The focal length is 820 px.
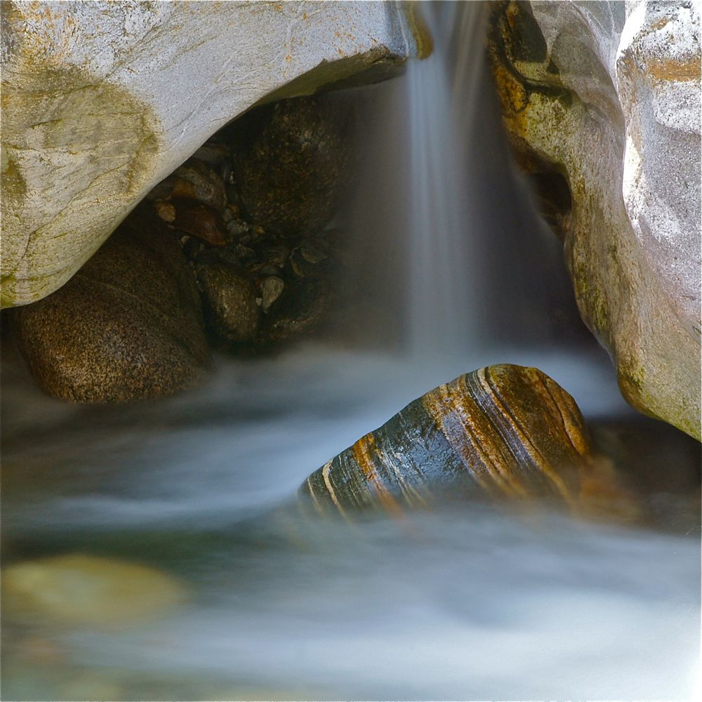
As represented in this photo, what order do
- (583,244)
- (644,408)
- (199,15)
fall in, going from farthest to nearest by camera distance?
(583,244), (644,408), (199,15)

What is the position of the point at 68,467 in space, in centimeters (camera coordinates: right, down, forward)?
(-132, 54, 384)

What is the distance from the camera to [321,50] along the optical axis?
3533 millimetres

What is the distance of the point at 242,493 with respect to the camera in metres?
3.59

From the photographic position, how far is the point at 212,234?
17.0 ft

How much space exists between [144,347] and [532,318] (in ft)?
7.39

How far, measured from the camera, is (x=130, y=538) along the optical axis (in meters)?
3.24

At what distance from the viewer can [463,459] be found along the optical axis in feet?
10.4

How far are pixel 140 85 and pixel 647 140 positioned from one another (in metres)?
1.67

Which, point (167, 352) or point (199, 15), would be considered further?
point (167, 352)

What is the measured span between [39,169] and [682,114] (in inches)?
82.9

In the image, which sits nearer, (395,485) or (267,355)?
(395,485)

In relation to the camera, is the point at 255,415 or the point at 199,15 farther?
the point at 255,415

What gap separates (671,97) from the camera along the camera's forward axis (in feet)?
7.43

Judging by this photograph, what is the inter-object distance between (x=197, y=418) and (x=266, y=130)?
5.93 feet

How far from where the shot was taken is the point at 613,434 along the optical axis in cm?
367

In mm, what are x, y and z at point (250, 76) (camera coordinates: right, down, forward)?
(-400, -1088, 3258)

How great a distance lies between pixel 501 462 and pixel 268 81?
1.79m

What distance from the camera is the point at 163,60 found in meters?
2.84

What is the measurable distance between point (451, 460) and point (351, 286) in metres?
2.28

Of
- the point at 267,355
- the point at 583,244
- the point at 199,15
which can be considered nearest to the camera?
the point at 199,15

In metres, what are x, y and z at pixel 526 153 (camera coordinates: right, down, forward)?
(0.97, -1.09, 4.52)

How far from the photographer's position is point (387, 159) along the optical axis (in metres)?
5.05
